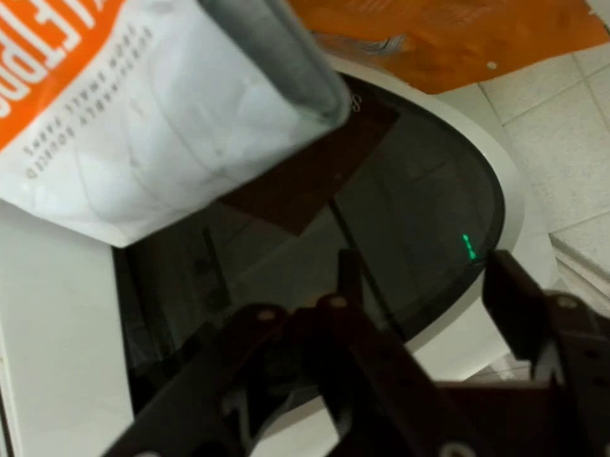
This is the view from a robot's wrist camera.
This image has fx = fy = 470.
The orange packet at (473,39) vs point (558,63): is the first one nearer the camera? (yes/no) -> Yes
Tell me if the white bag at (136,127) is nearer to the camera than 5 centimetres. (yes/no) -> No
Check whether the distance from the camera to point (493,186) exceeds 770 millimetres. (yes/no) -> No
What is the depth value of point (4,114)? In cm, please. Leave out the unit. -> 10.2
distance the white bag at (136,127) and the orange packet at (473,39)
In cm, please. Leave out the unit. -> 20.5
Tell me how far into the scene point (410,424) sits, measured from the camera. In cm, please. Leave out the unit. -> 7.3
